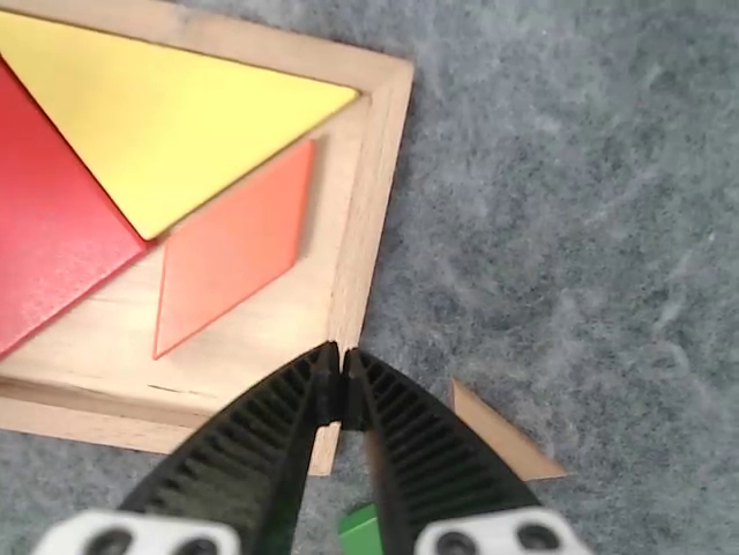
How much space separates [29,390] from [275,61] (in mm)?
120

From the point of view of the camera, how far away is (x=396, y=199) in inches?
6.04

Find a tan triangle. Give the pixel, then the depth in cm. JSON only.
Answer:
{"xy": [508, 438], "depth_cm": 16.5}

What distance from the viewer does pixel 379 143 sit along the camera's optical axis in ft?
0.479

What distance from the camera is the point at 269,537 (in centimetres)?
7.9

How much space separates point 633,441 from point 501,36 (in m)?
0.135

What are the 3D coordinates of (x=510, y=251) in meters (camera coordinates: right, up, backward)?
(0.040, 0.008, -0.159)

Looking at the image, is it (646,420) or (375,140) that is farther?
(646,420)

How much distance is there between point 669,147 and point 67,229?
0.174 metres

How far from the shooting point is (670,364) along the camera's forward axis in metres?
0.169

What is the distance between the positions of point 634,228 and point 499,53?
0.218 feet

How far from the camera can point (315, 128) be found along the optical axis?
0.147 metres

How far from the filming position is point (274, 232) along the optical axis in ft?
0.486

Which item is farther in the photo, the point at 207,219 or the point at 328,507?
the point at 328,507

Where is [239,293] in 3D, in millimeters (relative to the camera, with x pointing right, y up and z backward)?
(-40, -4, -151)

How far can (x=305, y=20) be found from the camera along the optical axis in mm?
143

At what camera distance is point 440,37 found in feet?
0.478
